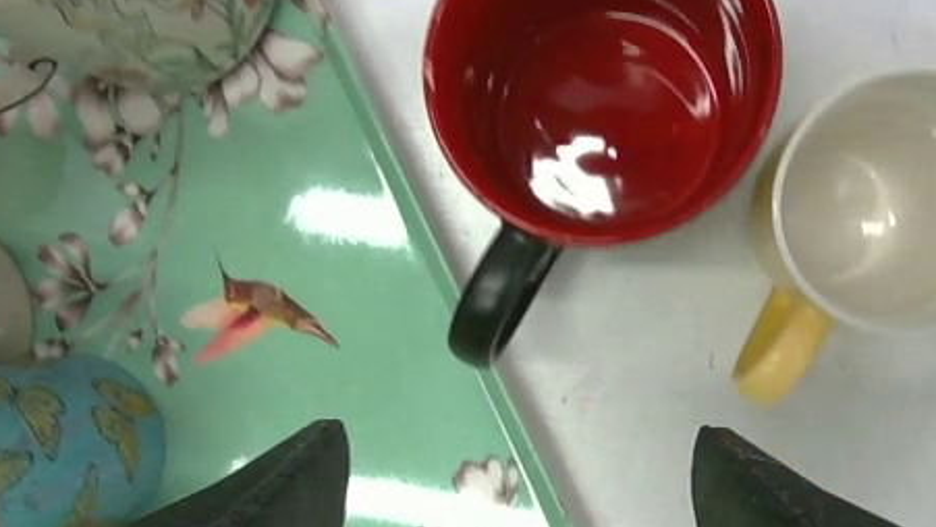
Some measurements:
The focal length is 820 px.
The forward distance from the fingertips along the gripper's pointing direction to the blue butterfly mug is 6.7 cm.
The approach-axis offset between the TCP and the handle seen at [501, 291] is 9.6 cm.
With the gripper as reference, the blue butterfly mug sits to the left.
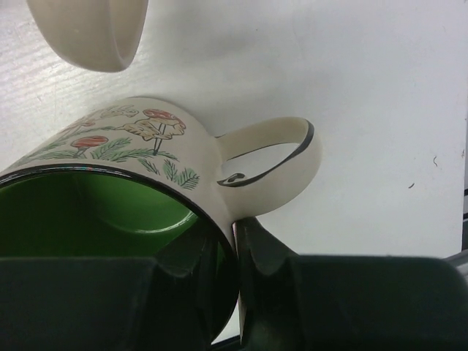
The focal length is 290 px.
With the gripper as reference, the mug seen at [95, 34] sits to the left.
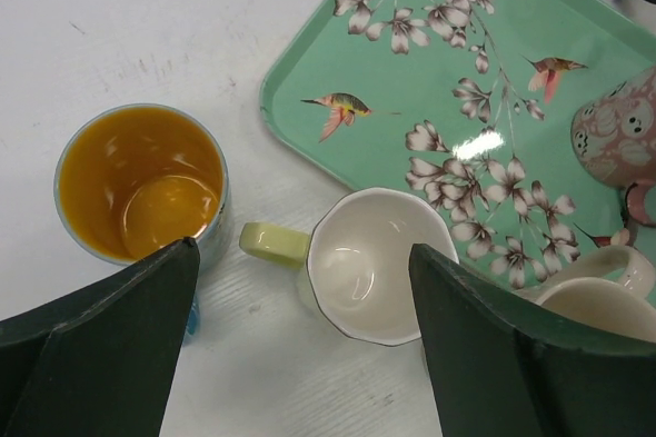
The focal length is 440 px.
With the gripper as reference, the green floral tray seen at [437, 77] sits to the right.
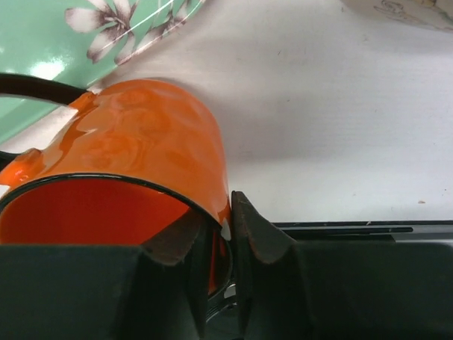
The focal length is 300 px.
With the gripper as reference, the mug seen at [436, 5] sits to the right.
